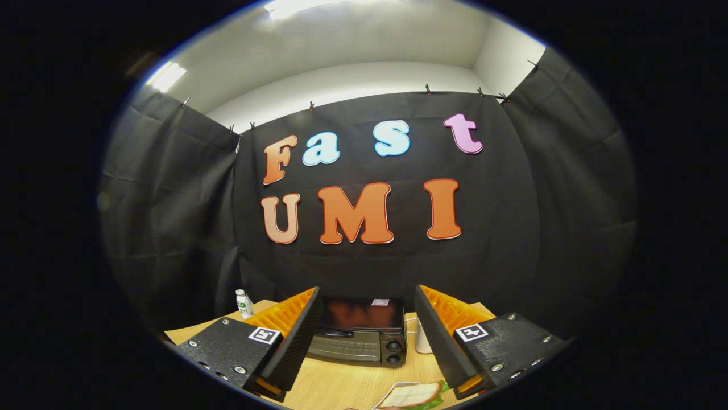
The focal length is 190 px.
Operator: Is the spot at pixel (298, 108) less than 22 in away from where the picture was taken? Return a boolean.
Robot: false
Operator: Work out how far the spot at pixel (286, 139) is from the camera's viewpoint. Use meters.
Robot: about 0.992 m
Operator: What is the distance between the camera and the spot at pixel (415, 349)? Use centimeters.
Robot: about 37.4 cm
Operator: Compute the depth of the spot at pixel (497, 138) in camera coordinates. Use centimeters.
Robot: about 72.2 cm
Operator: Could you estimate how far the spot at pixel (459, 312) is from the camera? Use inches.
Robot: about 3.5 in
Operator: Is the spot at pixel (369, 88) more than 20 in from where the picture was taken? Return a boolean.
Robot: true
